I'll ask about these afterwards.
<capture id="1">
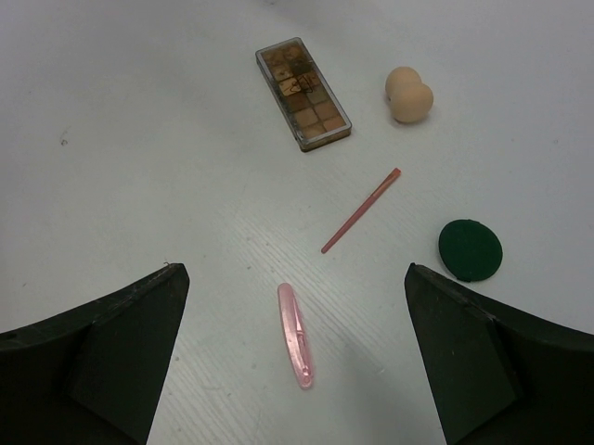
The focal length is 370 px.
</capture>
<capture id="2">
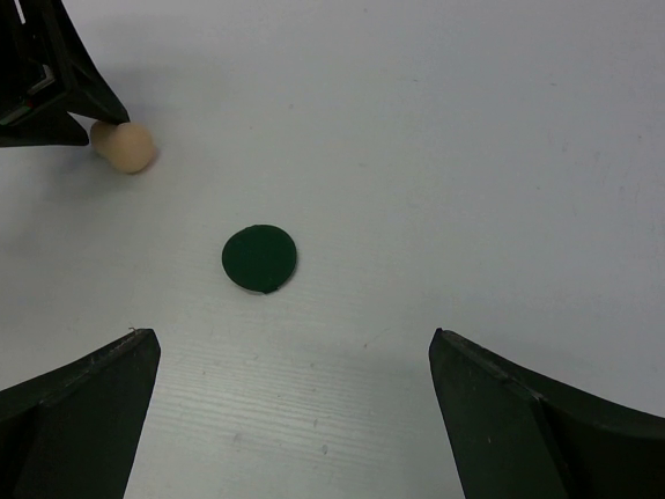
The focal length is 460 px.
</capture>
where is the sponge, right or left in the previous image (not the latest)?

right

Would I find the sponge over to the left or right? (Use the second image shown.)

left

